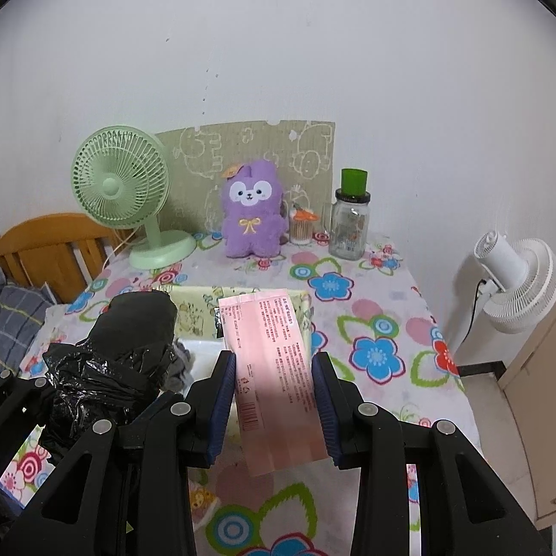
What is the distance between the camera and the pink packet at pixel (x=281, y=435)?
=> about 10.6 centimetres
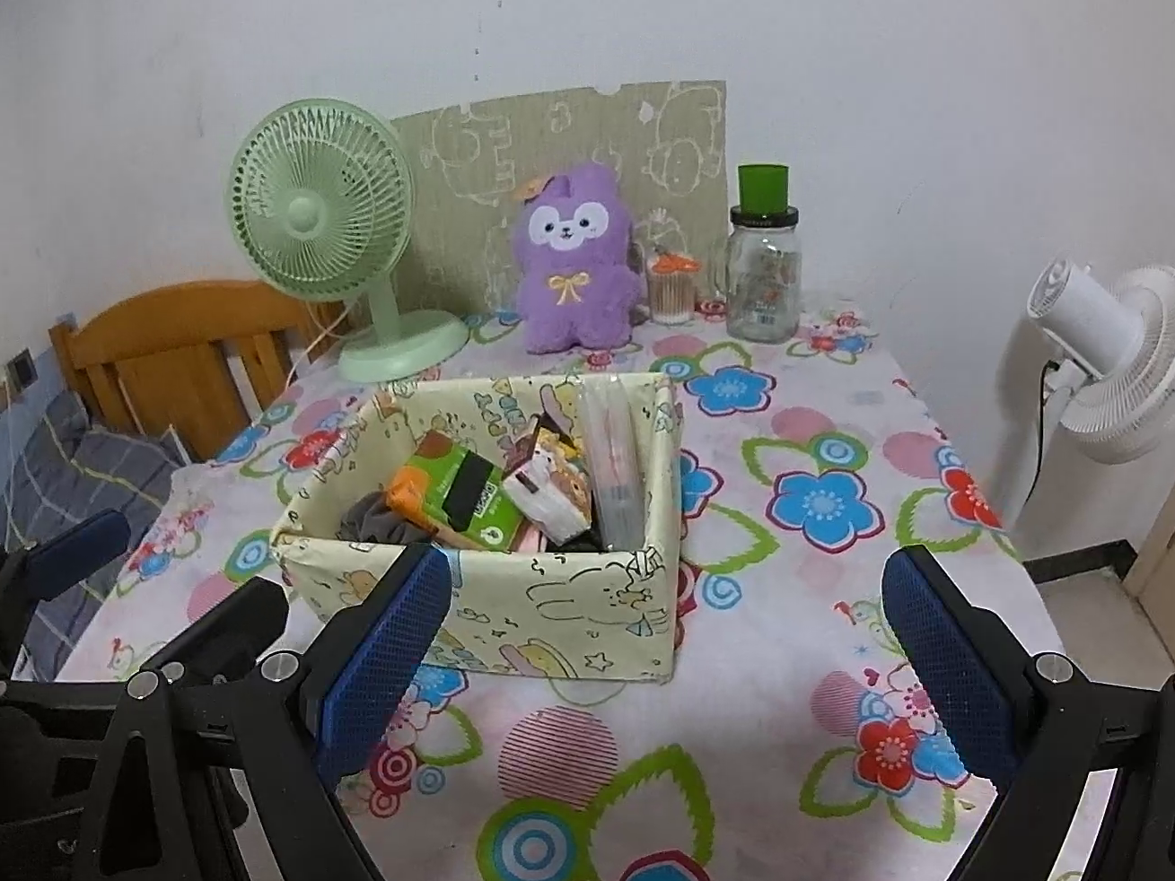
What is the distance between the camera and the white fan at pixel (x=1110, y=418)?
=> about 52.3 centimetres
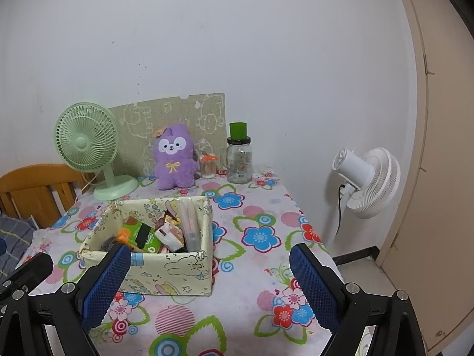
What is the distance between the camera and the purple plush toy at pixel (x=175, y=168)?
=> about 61.7 centimetres
